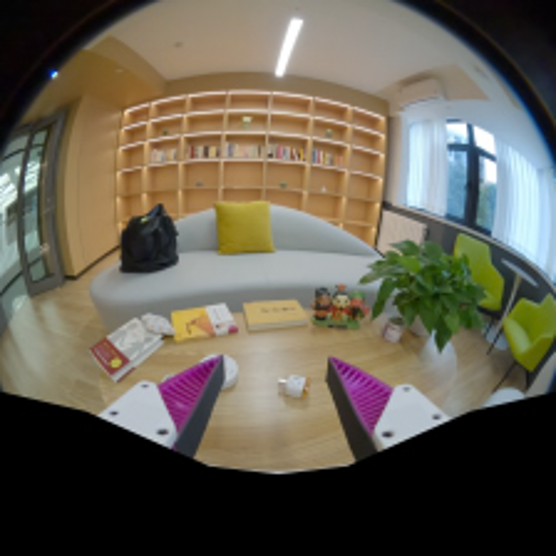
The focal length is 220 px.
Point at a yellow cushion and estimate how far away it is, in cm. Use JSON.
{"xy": [242, 227], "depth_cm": 143.9}
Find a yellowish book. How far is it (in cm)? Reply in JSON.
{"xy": [259, 316], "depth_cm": 69.8}
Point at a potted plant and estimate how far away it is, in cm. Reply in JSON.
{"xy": [433, 286], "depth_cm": 53.3}
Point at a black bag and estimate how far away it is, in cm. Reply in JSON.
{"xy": [147, 244], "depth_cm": 100.2}
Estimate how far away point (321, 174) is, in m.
2.83
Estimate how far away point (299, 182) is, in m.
2.84
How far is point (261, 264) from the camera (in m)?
1.32
